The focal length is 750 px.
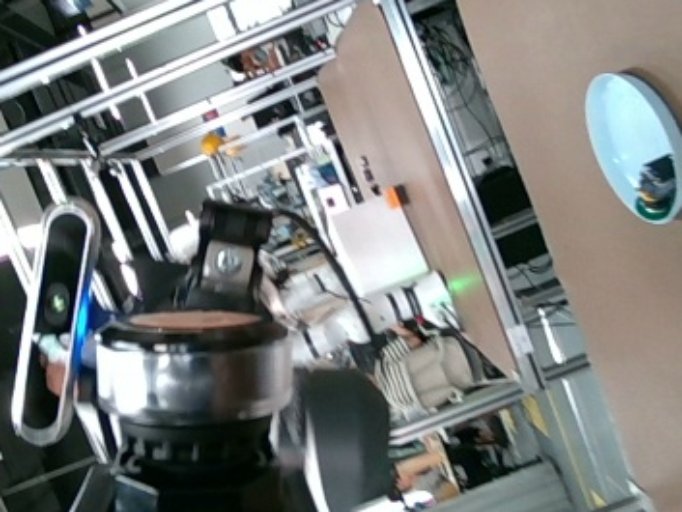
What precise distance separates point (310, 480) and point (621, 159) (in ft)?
2.568

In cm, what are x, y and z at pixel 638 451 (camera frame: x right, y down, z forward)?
(52.5, 34.7, 140.0)

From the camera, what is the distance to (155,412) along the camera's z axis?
0.132 metres

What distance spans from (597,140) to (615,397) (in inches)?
23.63

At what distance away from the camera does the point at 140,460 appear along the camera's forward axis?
0.136m

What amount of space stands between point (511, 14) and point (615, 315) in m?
0.499

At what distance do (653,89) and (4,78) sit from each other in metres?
1.050

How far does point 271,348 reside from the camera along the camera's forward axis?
0.472ft

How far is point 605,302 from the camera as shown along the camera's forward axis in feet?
4.107

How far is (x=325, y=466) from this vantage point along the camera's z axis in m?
0.275

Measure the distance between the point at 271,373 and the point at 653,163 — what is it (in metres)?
0.818

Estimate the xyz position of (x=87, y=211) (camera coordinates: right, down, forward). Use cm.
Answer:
(-12.9, -2.3, 36.8)

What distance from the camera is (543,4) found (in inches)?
40.22

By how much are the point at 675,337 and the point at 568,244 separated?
0.993 ft

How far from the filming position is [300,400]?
28.1 centimetres

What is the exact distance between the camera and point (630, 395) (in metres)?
1.314

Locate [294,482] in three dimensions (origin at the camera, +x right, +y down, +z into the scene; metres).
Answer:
(-0.010, 0.045, 0.151)

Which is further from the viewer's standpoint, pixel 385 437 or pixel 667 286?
pixel 667 286

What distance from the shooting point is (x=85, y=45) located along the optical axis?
129.7 cm
